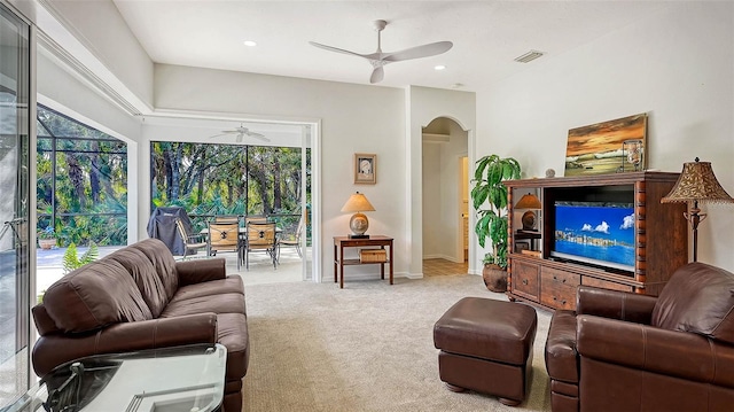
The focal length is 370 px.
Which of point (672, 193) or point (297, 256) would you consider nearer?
point (672, 193)

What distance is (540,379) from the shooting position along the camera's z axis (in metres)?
2.41

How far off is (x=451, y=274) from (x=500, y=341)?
3.69m

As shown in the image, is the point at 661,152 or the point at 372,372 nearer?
the point at 372,372

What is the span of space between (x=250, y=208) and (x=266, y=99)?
393cm

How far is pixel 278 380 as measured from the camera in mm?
2424

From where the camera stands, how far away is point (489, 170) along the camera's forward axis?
16.0 feet

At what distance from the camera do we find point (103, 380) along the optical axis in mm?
1537

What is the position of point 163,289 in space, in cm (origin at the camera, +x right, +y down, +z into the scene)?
(-155, 64, 282)

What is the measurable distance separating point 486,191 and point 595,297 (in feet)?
8.59

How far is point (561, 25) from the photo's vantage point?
3.62m

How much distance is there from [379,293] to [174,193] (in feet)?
18.3

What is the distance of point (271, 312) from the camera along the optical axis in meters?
3.88

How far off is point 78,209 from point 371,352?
674 cm

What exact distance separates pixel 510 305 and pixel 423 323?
3.82 ft

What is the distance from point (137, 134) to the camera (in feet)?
22.8

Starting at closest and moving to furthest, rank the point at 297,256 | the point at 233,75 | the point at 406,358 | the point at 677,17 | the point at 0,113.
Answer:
1. the point at 0,113
2. the point at 406,358
3. the point at 677,17
4. the point at 233,75
5. the point at 297,256

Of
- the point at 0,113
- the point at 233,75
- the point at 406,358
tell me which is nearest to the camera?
the point at 0,113

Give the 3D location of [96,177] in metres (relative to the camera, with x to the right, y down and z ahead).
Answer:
(-5.09, -0.54, 7.00)

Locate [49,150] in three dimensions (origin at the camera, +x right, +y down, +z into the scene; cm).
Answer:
(-531, -92, 622)

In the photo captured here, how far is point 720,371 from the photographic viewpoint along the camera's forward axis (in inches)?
63.3

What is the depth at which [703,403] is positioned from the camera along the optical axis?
166 centimetres
